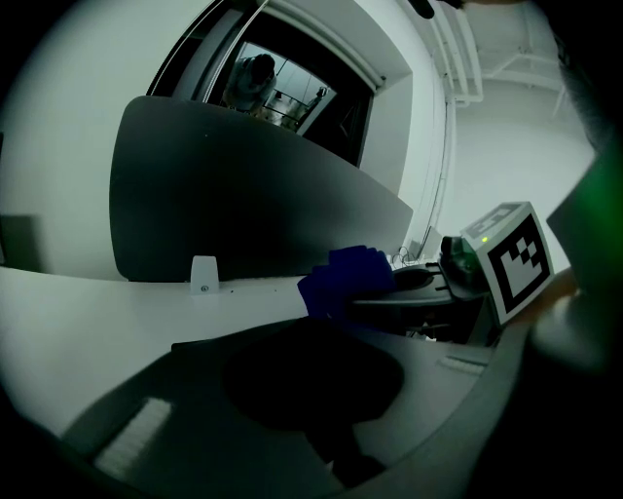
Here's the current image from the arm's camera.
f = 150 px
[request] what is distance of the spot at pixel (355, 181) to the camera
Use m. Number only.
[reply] 0.294
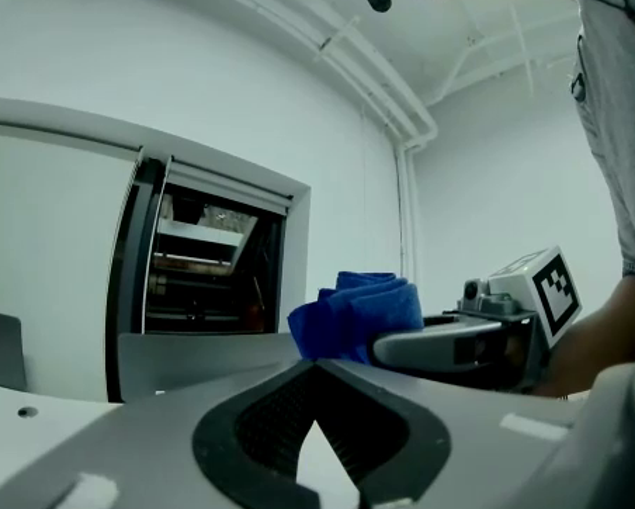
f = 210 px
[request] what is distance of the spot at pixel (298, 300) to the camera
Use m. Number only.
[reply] 1.103
